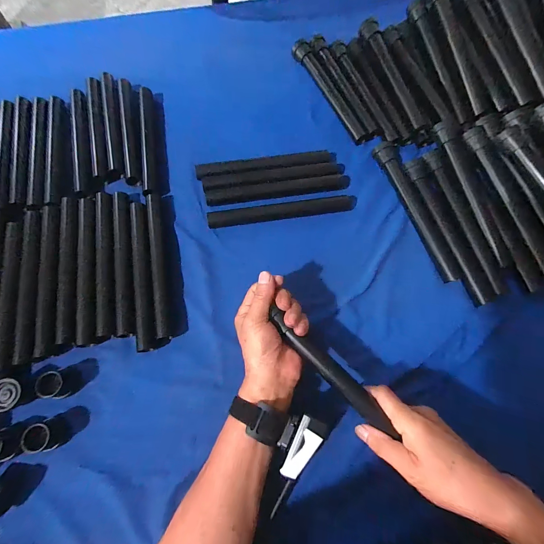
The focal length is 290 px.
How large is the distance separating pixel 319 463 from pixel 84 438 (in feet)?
0.935

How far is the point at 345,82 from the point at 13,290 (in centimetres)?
64.3

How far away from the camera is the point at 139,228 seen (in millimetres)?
425

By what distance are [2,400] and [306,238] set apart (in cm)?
43.4

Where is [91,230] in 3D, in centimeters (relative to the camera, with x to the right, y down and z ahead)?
(-26.7, -6.2, 41.7)

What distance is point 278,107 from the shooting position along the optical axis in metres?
0.553

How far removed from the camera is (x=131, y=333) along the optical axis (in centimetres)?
37.3

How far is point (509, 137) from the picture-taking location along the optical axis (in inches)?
16.78

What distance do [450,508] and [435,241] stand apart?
328 mm

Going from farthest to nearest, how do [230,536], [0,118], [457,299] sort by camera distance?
[0,118] > [457,299] > [230,536]

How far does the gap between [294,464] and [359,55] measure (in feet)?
2.267

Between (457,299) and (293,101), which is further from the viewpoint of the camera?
(293,101)

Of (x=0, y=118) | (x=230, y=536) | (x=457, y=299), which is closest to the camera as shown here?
(x=230, y=536)

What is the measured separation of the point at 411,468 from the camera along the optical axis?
0.280m

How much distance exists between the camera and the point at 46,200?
0.434m

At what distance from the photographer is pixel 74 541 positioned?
315 millimetres

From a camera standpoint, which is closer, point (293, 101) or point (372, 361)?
point (372, 361)

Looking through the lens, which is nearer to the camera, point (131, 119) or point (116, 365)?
point (116, 365)

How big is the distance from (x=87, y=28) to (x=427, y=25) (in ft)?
2.254

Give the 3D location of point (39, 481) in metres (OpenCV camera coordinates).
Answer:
(-0.264, 0.237, 0.321)

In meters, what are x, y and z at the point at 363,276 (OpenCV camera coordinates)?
(0.136, 0.007, 0.429)

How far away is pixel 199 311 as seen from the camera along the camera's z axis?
1.324ft

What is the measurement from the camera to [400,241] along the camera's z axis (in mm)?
448
